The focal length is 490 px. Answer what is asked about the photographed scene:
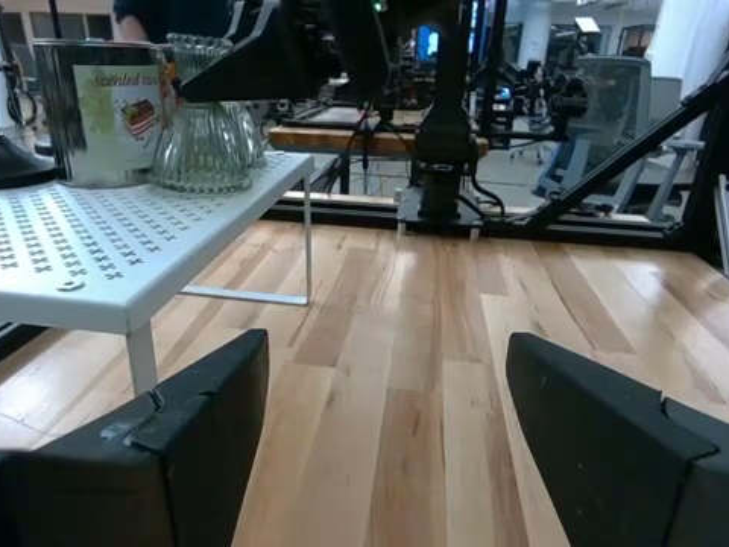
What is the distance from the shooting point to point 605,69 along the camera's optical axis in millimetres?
2183

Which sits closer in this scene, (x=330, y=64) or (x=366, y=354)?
(x=330, y=64)

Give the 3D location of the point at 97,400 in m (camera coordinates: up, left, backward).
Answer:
(-0.092, 0.193, -0.347)

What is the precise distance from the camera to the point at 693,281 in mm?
616

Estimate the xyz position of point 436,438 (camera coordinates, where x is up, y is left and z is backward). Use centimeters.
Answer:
(-11.3, -4.9, -33.7)

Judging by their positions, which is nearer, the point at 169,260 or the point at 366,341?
the point at 169,260

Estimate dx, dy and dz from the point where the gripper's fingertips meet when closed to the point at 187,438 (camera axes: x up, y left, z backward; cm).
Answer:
(-0.2, 3.0, 4.5)

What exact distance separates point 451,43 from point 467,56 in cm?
2.6

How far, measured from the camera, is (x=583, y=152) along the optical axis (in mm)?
2241

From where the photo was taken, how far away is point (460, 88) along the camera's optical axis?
65.6 centimetres

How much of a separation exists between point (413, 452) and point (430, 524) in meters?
0.06

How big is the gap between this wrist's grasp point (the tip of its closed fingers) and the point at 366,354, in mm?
322

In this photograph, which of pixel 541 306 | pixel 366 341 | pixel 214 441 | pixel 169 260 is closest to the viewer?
pixel 214 441

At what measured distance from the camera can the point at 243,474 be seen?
3.51 inches

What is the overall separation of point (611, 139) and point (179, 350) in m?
2.29

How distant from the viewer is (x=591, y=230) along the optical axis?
73.9cm

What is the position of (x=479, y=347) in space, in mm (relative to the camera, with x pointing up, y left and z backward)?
(-67, -104, -450)

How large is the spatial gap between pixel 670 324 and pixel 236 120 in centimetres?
46.6

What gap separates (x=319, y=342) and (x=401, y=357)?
75 mm

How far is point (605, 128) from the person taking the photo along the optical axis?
221.8cm

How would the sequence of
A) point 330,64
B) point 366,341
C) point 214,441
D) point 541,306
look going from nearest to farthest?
point 214,441, point 330,64, point 366,341, point 541,306

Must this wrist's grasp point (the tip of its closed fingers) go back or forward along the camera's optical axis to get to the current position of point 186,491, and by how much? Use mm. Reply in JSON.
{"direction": "back", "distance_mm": 46}

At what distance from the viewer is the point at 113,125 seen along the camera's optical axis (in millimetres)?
329

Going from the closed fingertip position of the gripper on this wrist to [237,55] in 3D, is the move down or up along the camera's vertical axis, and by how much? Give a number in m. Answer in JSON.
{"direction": "up", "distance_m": 0.146}

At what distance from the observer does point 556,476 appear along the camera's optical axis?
0.290 feet

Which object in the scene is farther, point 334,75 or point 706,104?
point 706,104
